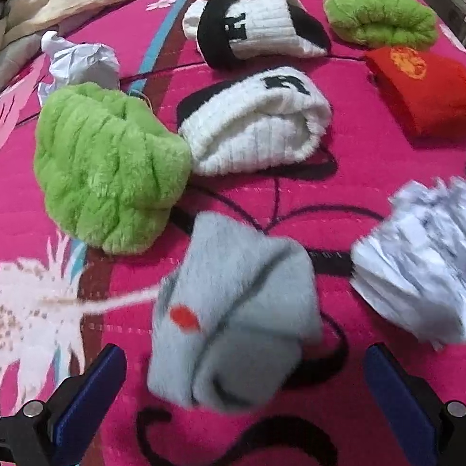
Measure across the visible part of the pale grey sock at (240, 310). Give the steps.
Physical size ~ 6.3 cm
Edge pixels: (205, 408), (267, 236)
Size in the image = sqrt((267 - 205)**2 + (408 - 236)**2) = 183 px
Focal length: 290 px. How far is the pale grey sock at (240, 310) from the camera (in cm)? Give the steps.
Distance from the camera = focal length * physical size / size in the image = 290 * 6.3 / 183 = 10.0 cm
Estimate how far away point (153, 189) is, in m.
0.11
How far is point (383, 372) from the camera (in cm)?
9.2
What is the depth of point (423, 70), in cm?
11.3
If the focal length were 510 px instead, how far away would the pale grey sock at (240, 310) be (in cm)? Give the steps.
Distance from the camera = focal length * physical size / size in the image = 510 * 6.3 / 183 = 17.6 cm
